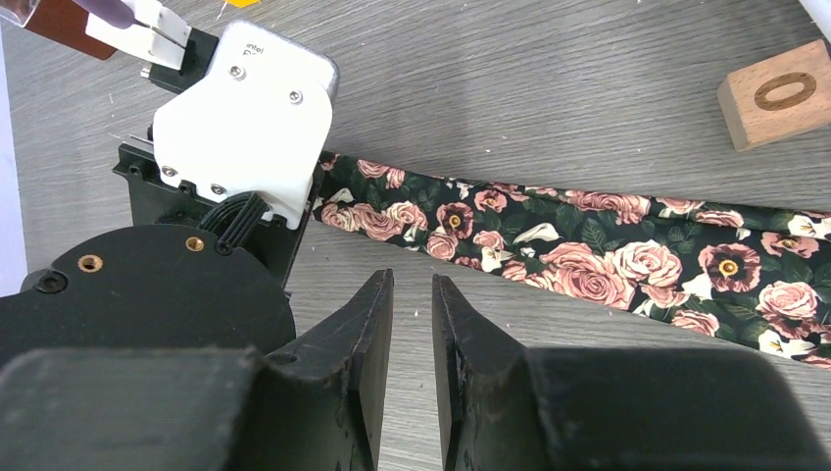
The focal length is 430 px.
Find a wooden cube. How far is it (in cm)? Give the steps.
Pixel: (774, 93)
Edges: (766, 60), (794, 134)
Apparent span = sqrt((794 - 766)^2 + (134 - 60)^2) = 79 px
True span: about 3.0 cm
Depth = focal length * true span / apparent span = 430 * 3.0 / 79 = 16.3 cm
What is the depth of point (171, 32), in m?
0.132
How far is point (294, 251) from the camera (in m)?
0.196
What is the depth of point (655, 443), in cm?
3.0
